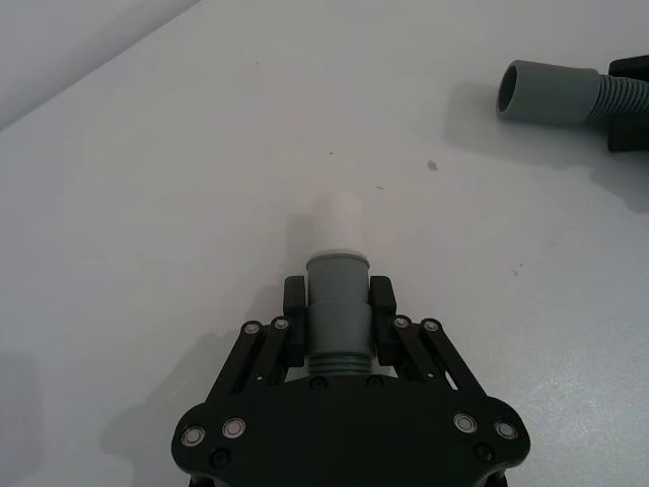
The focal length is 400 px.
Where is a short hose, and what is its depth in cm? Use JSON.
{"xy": [335, 273], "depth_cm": 15.0}
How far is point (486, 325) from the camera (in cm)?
18.5
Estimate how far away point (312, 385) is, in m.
0.108
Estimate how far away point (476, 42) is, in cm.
27.4
